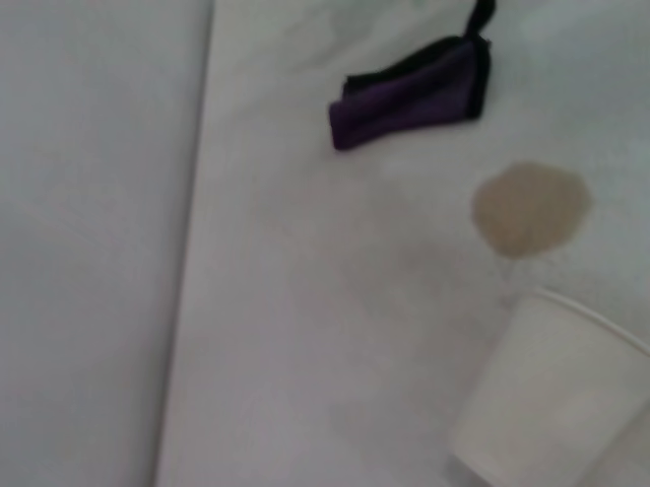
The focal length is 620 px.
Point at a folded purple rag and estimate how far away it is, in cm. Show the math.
Location: (411, 96)
Opposite edges: (333, 144), (490, 51)
Apparent span = sqrt((490 - 333)^2 + (144 - 51)^2) = 182 px
Actual span: about 13.2 cm
Distance from the camera = focal length * actual span / apparent span = 620 * 13.2 / 182 = 45.0 cm
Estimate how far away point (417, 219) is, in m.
0.430
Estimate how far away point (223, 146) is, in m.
0.581
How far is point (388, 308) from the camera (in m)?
0.417
